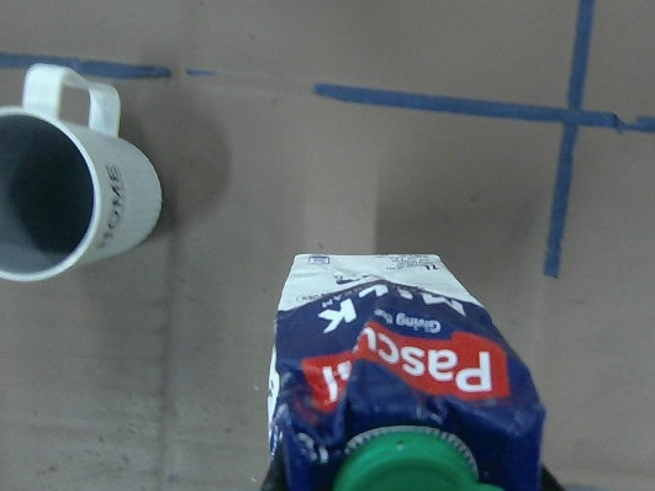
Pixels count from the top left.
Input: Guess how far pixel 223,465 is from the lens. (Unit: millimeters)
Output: 396 mm
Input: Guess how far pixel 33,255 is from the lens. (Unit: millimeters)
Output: 327 mm
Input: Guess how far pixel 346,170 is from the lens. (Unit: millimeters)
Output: 369 mm
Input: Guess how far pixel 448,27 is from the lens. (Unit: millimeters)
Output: 356 mm
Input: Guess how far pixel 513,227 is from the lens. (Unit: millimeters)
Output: 367 mm
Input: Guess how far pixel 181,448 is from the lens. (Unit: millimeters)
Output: 396 mm
